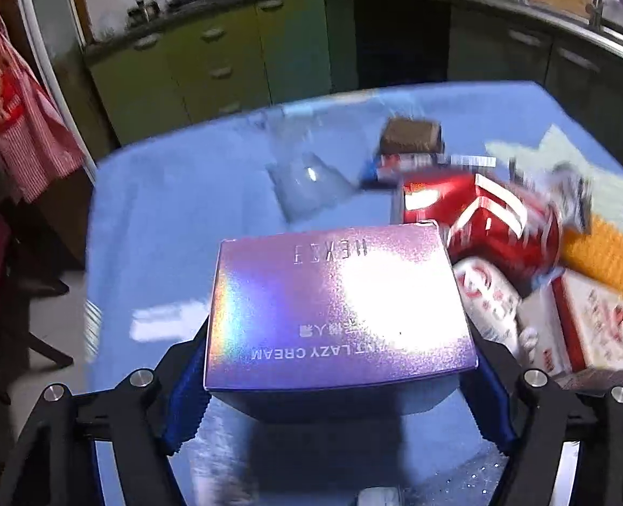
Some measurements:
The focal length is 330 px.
**What's the camera-distance offset of the point at 583,96 beyond the point at 264,223 (centimetres)? Round it. Don't use digits.**
Thirty-two centimetres

**Now determine: the point at 168,306 or the blue table at 165,218, which is farther from the camera?**
The blue table at 165,218

**How far does the camera sit from the red can at 488,218 (centimetres)? Round it. Don't use digits.**
Seventeen centimetres

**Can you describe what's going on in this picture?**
A black gripper is holding a shiny, iridescent purple cream box upside down over a blue-covered table cluttered with a red can and other small items, with green cabinets in the background.

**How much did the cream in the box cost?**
The photo doesn't show a price, so I can't tell what it cost.

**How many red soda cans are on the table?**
Just one

**What's the difference between how far the point at 422,204 is and how far the shiny purple box at 337,299 is from the camera (centimetres)? Round it. Don't use digits.**
Nine centimetres

